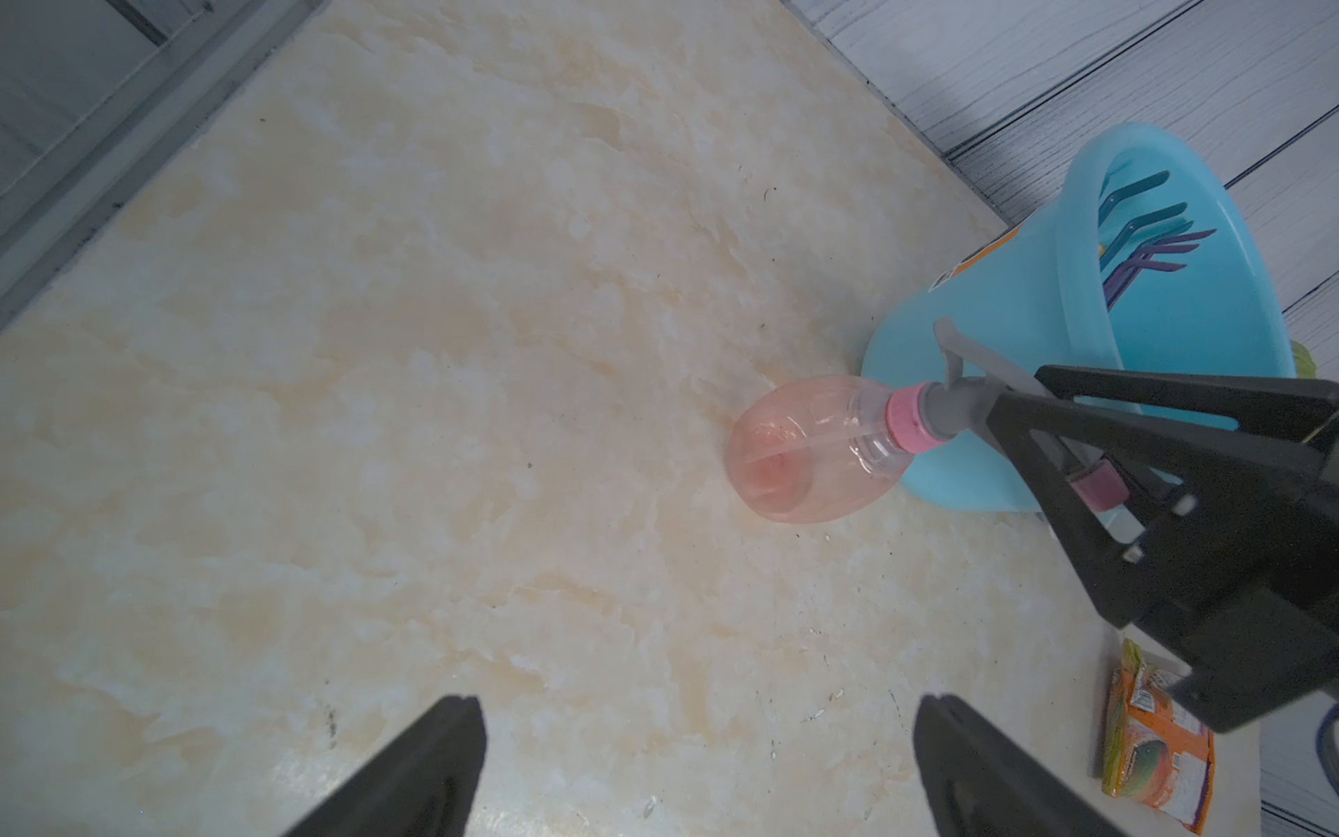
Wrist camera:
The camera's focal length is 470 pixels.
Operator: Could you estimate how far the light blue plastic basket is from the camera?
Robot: Around 237 millimeters.
